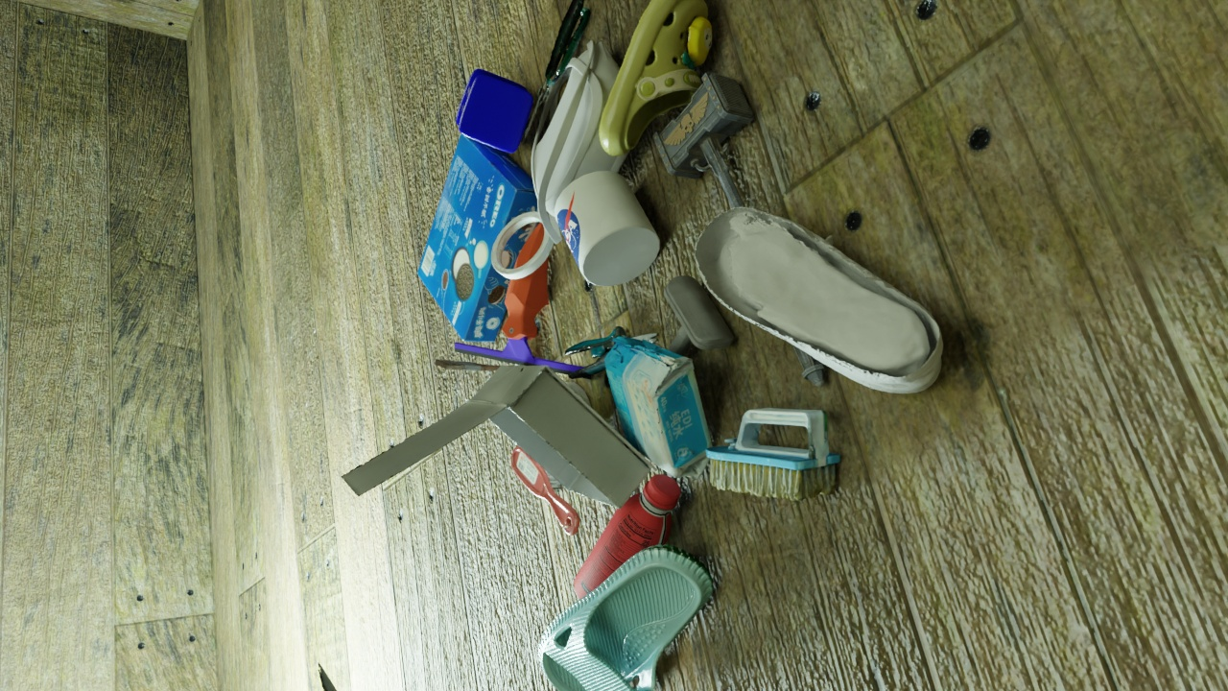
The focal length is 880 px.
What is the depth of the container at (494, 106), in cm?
115.3
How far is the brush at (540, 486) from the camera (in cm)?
109.3
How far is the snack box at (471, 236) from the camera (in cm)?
125.0
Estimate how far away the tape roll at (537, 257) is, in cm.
111.3
